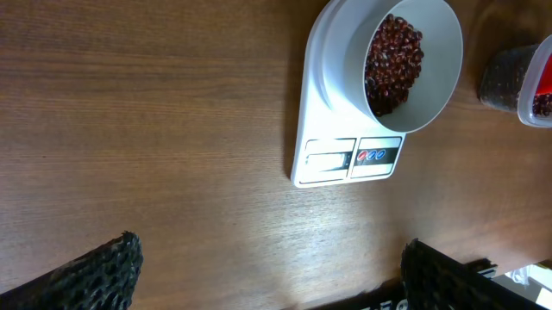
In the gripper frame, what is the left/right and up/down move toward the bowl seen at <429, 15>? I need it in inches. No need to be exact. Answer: In the end effector's frame, pointing the fingers straight at the bowl seen at <429, 15> calls for a shift of 6 in to the right and 3 in up.
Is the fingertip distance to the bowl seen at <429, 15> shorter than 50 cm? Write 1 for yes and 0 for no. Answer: 1
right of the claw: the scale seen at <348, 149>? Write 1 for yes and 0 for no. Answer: 1
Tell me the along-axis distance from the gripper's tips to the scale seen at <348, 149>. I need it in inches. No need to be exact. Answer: The approach-axis offset between the TCP and the scale seen at <348, 149> is 9 in.
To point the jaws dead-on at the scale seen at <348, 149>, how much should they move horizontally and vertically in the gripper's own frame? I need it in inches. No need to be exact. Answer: Aligning the claw with the scale seen at <348, 149> in the gripper's own frame takes 3 in to the right and 3 in down.
